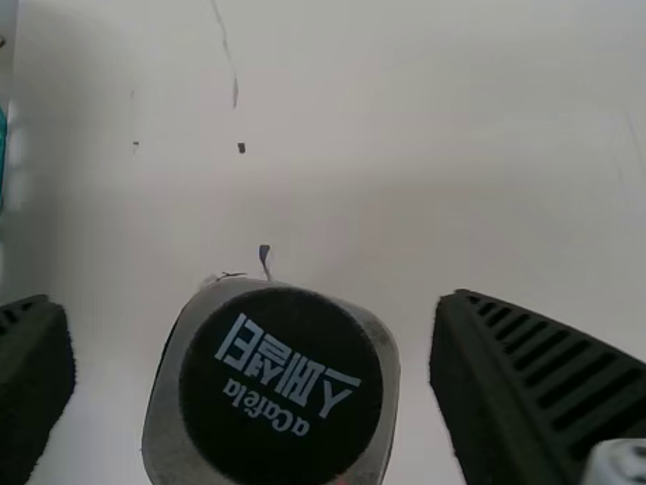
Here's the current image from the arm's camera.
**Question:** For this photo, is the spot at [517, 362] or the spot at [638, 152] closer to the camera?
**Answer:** The spot at [517, 362].

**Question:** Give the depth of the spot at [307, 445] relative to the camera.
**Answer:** About 96 mm.

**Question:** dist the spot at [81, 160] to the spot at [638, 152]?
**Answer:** About 321 mm.

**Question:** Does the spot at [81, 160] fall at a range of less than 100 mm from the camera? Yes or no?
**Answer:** No.

